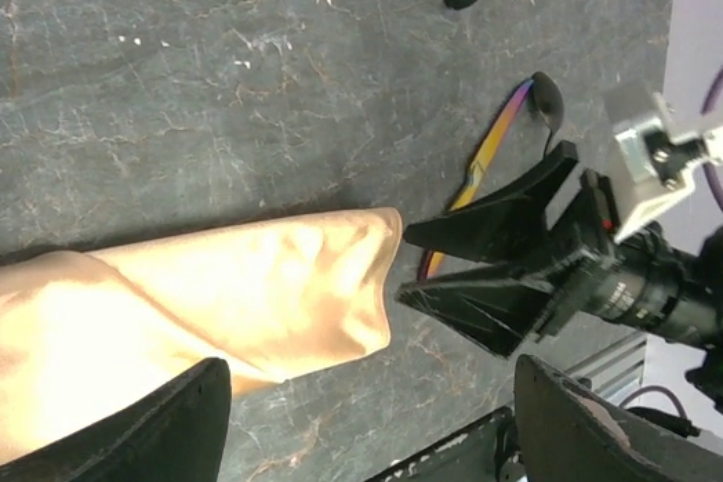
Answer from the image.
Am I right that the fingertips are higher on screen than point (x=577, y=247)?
no
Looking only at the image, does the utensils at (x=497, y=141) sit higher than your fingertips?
yes
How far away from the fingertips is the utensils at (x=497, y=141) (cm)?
38.9 cm
